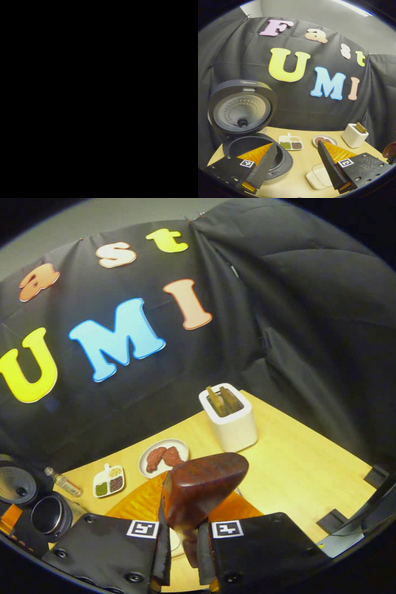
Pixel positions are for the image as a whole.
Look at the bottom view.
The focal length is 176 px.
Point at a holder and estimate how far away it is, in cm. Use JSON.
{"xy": [229, 418], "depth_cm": 47.8}
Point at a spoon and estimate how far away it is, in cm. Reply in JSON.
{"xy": [202, 495], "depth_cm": 6.2}
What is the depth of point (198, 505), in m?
0.065
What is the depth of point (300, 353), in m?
0.697
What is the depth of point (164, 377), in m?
0.819
